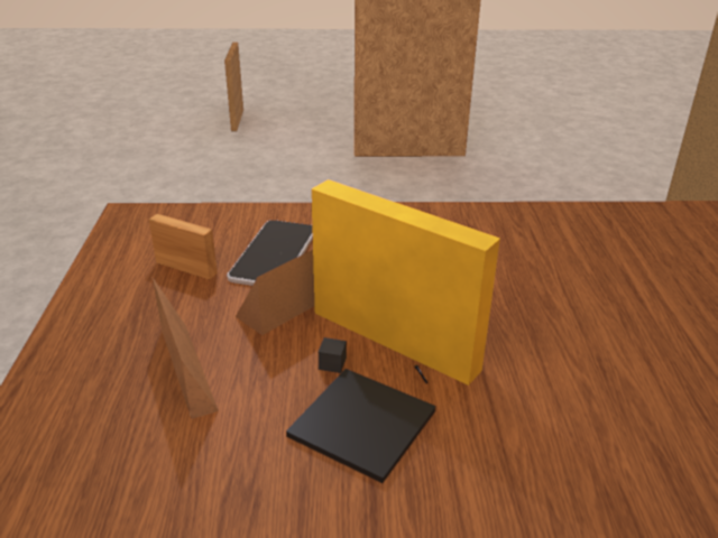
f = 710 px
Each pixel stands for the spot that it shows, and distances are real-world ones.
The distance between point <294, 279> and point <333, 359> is 0.112 meters.
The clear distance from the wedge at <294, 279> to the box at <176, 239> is 0.083 meters.
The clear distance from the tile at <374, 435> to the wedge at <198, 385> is 0.076 meters.
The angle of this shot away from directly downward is 57 degrees.
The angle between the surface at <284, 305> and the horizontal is 90 degrees.
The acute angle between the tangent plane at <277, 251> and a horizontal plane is 0 degrees.
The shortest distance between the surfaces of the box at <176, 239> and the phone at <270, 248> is 0.017 meters.
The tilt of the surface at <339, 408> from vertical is 90 degrees.
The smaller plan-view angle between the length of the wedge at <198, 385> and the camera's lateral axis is 66 degrees.
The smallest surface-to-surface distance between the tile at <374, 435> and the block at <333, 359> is 0.005 meters.
